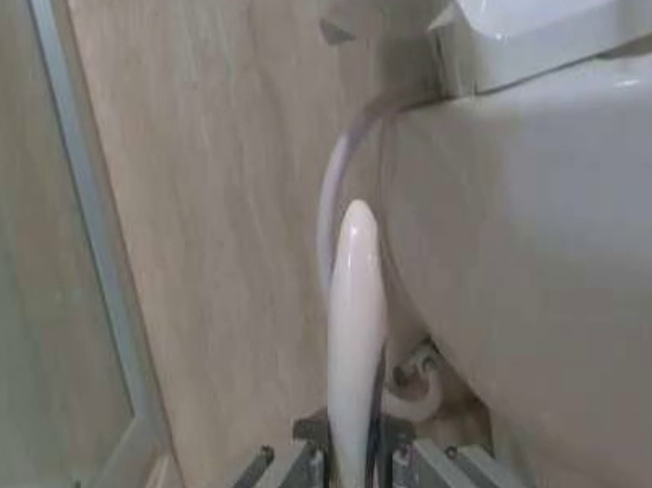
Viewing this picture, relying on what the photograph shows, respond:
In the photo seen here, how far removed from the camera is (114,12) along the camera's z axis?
665 mm

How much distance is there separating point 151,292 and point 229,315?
103mm

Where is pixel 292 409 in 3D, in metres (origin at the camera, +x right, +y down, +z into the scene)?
(-0.044, 0.168, 0.697)

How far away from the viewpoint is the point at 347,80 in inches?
25.97

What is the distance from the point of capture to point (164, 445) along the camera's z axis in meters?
0.664

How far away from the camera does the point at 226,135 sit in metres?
0.672

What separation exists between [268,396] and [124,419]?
18.0cm

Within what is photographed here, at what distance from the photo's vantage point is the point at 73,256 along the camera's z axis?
1.900 ft

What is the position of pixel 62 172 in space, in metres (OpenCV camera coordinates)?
(-0.295, -0.059, 0.591)

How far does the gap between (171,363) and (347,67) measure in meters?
0.369

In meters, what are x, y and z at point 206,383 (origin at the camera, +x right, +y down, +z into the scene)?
(-0.159, 0.142, 0.698)

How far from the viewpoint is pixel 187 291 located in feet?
2.263

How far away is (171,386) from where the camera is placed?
0.693 metres

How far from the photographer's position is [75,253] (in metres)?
0.583

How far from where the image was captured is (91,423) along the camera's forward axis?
0.578m

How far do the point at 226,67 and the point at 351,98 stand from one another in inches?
6.26

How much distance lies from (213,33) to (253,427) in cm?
38.6

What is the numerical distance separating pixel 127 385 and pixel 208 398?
10.5 cm
